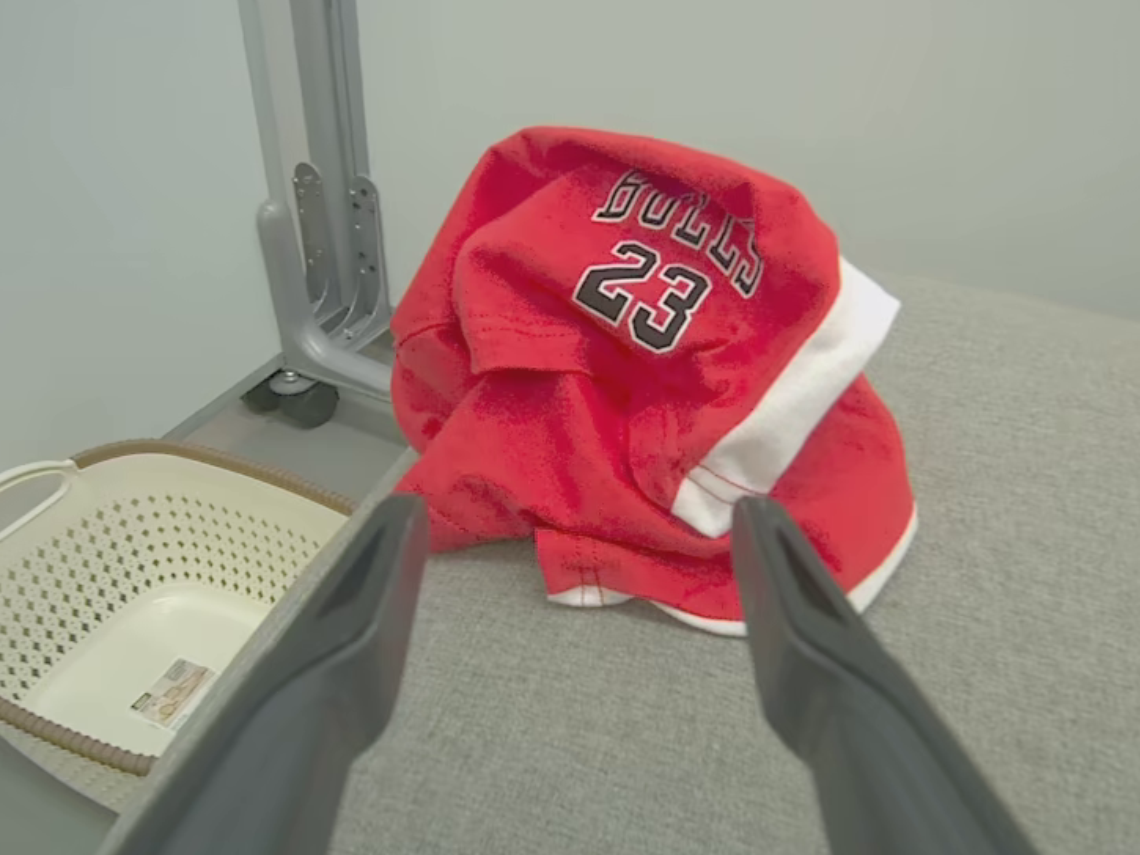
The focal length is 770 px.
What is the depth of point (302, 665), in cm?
7.6
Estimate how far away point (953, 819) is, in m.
0.063
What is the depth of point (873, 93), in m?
0.655
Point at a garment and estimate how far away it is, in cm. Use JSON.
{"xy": [640, 324], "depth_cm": 23.6}
